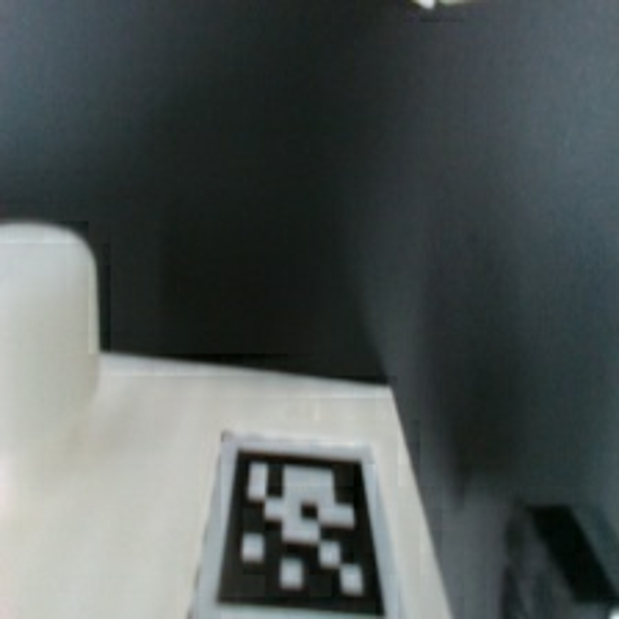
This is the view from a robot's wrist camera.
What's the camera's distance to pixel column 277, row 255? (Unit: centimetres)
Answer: 7.9 centimetres.
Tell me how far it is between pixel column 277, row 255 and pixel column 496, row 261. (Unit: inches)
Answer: They're about 1.6 inches apart.
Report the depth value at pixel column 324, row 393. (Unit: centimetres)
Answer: Depth: 8.1 centimetres.
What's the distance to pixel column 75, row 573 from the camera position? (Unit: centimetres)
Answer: Approximately 5.0 centimetres.
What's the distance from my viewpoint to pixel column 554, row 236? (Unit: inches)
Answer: I'd estimate 3.2 inches.
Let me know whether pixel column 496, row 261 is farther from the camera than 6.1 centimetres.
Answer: yes
